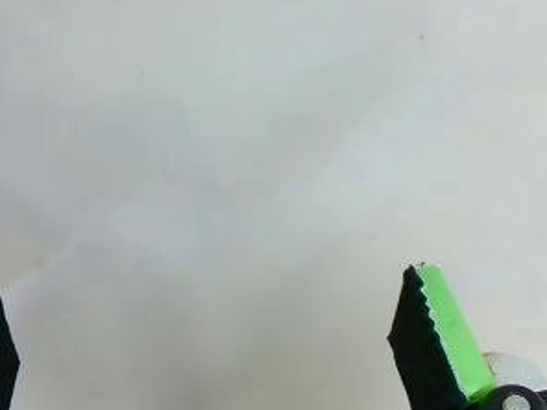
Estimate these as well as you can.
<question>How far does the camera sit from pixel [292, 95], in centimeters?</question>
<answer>23.5 centimeters</answer>
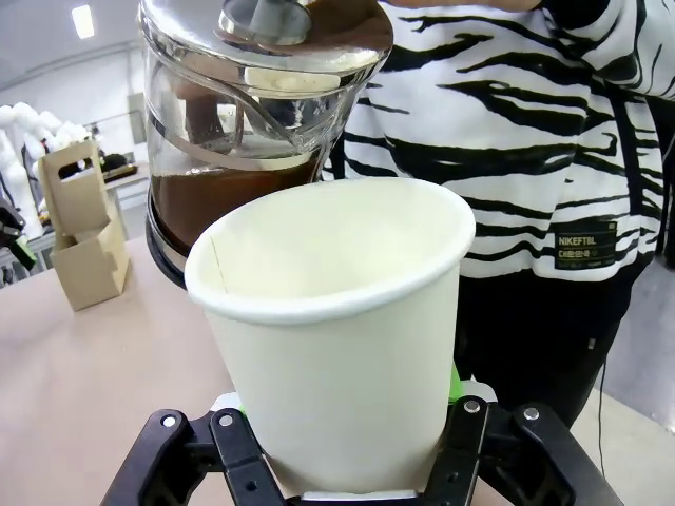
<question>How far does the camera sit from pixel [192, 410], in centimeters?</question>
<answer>27.6 centimeters</answer>
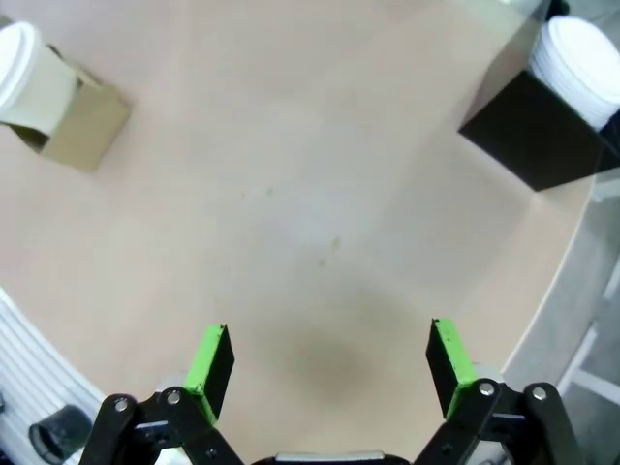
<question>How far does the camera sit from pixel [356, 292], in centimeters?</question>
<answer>32.4 centimeters</answer>
